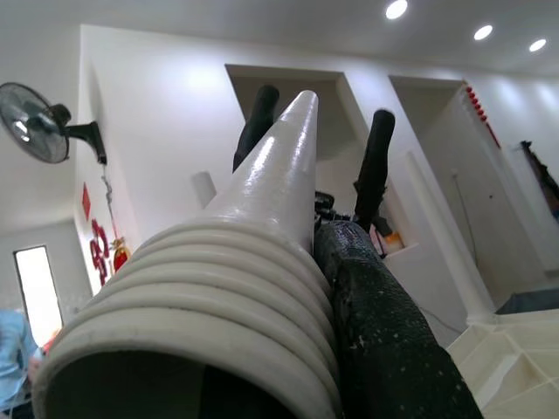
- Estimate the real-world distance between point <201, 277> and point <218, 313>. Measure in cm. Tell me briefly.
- Roughly 0.9 cm in a straight line.
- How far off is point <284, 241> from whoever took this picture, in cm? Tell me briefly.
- It's about 6.7 cm away.
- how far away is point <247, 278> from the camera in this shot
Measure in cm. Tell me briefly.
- 6.7 cm or so.
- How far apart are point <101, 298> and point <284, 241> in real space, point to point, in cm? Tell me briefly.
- Around 3.9 cm.
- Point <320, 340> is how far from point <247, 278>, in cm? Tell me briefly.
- I'd say 1.8 cm.
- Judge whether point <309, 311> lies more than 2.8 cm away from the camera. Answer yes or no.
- Yes
